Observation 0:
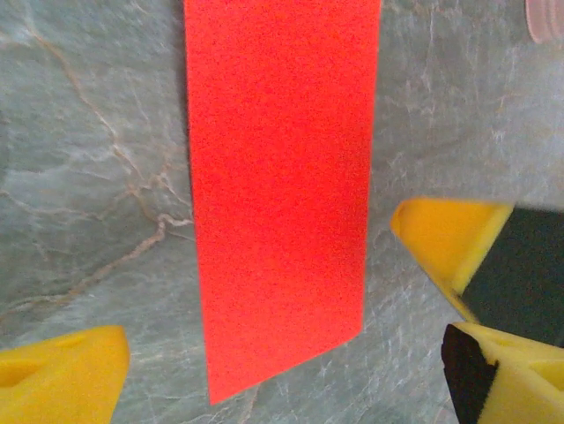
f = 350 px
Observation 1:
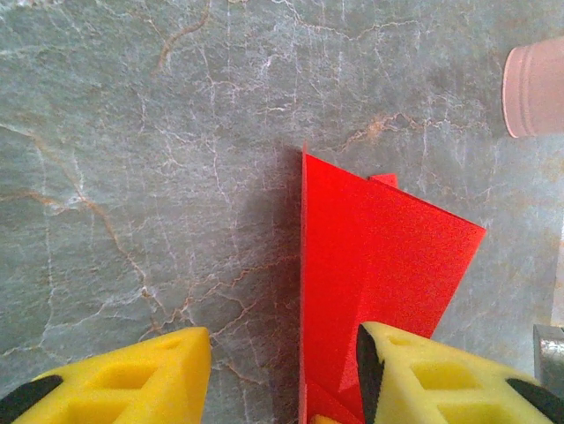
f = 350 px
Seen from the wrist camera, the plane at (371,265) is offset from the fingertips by 44 mm right.
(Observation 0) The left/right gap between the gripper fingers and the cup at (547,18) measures 234 mm right.
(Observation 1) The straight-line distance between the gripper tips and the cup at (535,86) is 360 mm.
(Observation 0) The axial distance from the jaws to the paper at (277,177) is 77 mm.
